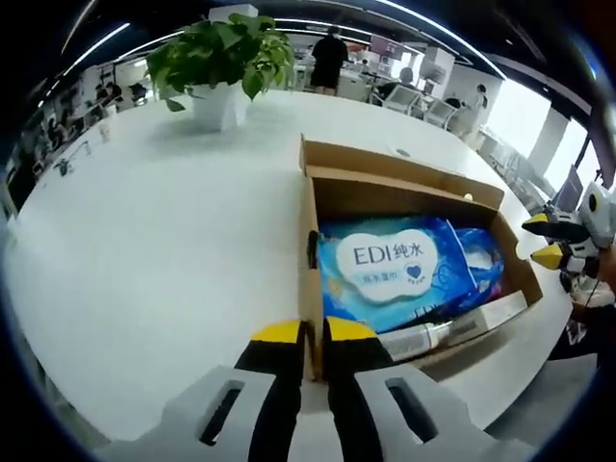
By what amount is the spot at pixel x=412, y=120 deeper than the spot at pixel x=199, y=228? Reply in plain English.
The spot at pixel x=412, y=120 is farther by 60.2 cm.

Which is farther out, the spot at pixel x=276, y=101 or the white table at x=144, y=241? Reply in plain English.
The farther one is the spot at pixel x=276, y=101.

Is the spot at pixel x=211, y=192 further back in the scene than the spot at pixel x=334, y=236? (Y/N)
Y

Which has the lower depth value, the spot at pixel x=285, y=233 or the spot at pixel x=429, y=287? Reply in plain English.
The spot at pixel x=429, y=287, it seems.

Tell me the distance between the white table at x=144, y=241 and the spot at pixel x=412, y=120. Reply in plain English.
It comes to 109.9 cm.

